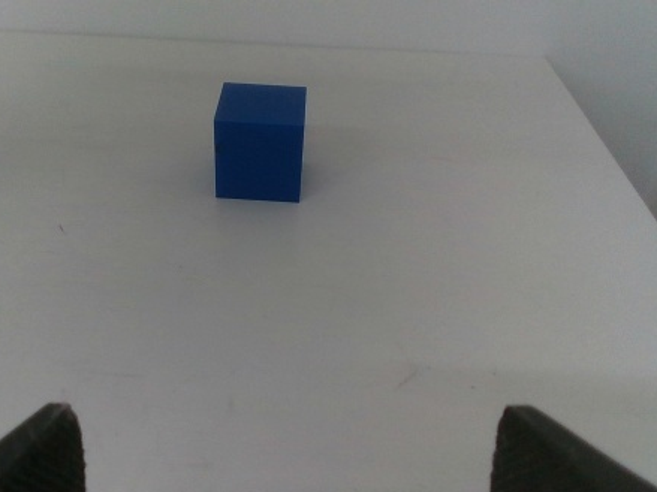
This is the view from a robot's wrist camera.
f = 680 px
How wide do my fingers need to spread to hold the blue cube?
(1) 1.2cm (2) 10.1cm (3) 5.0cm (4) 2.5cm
3
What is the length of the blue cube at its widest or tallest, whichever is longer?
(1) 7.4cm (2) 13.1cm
1
